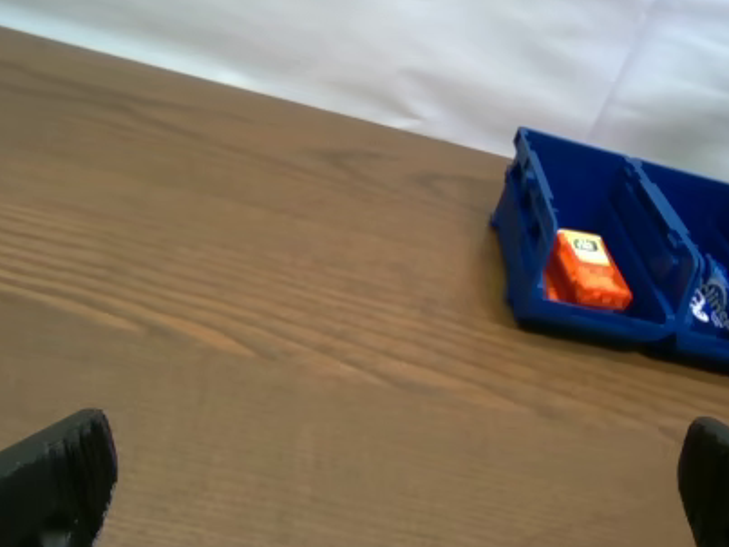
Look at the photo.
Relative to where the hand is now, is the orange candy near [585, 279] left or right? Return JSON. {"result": "right"}
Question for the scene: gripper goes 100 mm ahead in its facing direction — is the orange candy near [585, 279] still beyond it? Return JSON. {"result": true}
